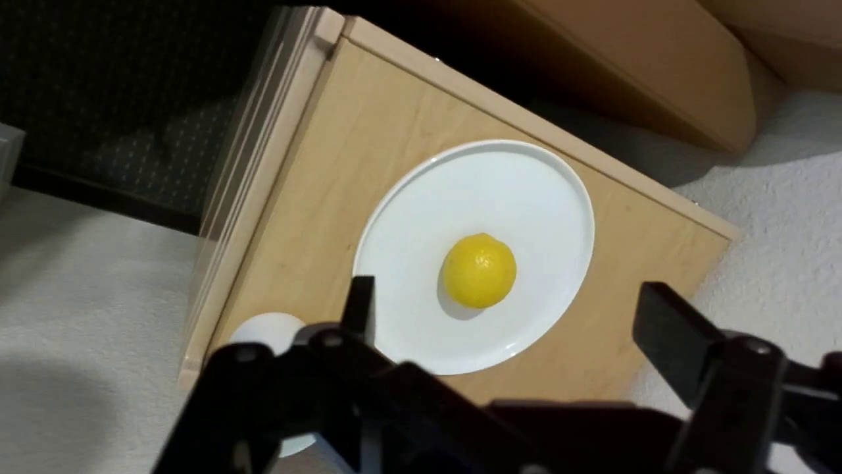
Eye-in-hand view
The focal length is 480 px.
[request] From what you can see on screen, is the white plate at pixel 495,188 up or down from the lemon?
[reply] Up.
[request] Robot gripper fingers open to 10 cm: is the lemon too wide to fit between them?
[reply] No.
